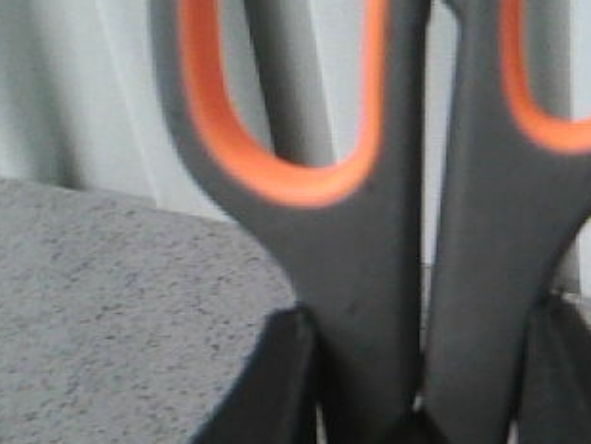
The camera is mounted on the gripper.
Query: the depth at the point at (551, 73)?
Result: ~373 millimeters
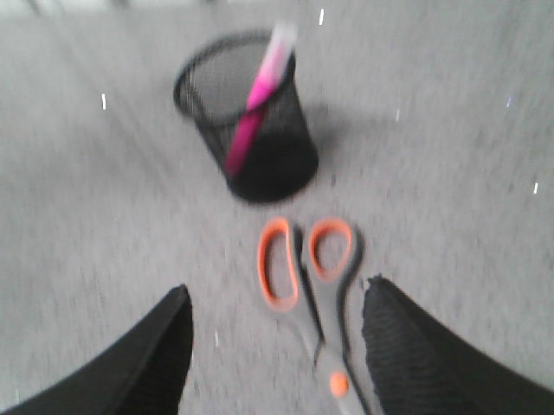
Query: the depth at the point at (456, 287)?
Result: ~262 millimeters
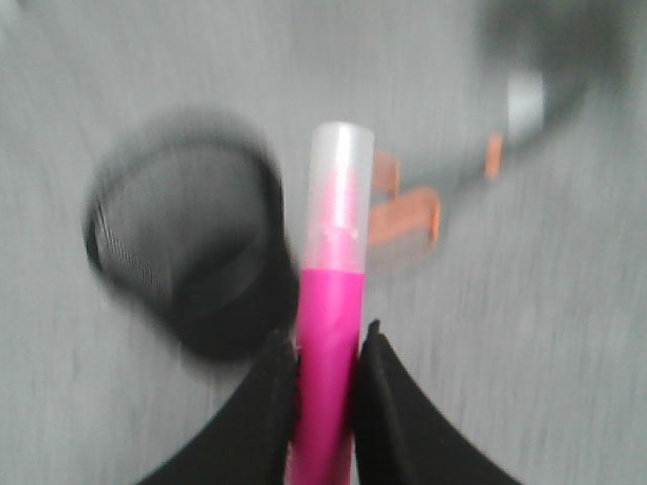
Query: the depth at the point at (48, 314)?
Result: ~318 millimeters
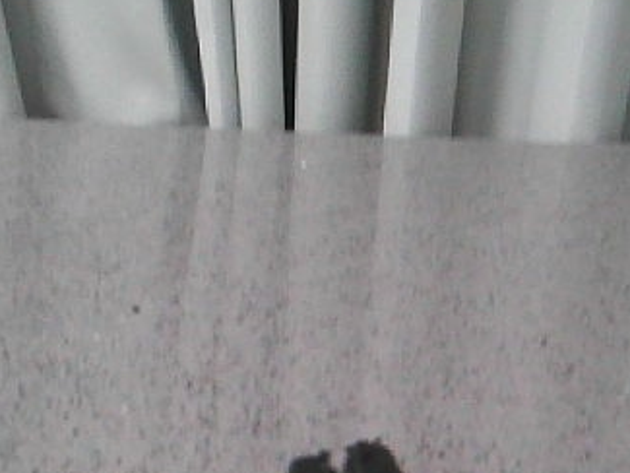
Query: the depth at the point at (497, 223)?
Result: ~473 millimeters
